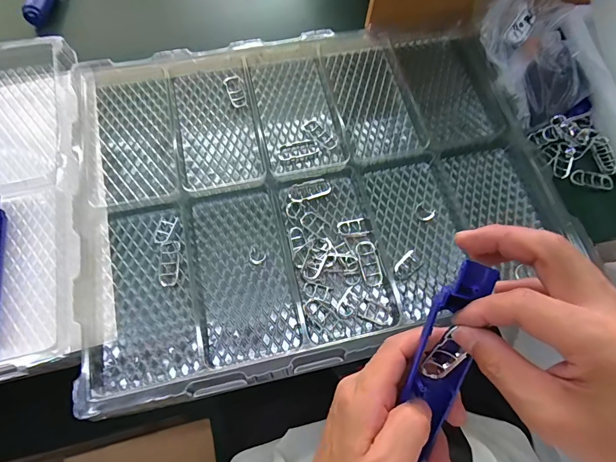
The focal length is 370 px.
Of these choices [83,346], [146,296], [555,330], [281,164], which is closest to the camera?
[555,330]

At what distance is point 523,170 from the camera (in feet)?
1.54

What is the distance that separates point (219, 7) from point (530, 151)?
2.689ft

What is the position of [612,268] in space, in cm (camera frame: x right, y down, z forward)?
(56.4, 6.9, 69.1)

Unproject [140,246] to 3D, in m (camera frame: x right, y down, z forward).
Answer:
(-0.192, 0.017, 0.428)

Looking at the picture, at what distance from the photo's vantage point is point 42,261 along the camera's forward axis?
1.379 ft

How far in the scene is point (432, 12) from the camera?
0.53 meters

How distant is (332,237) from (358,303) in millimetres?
81

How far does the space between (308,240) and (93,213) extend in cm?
25.1

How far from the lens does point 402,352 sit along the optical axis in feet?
0.84

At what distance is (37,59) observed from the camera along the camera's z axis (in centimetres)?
51.6

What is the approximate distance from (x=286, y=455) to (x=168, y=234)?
0.28 m

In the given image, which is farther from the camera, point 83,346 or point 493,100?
point 493,100

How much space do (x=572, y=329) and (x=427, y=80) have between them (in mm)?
448

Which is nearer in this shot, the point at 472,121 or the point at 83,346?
the point at 83,346

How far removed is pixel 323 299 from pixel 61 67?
1.523 feet

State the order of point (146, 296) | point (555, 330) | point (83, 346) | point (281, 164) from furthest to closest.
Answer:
point (281, 164), point (146, 296), point (83, 346), point (555, 330)

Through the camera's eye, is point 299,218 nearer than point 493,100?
Yes

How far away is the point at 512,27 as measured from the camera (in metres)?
0.52

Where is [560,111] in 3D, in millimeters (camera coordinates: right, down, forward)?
(339, -160, 502)

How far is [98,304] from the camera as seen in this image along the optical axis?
395 millimetres

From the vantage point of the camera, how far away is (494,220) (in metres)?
0.45

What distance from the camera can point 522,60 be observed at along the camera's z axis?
52.0 cm
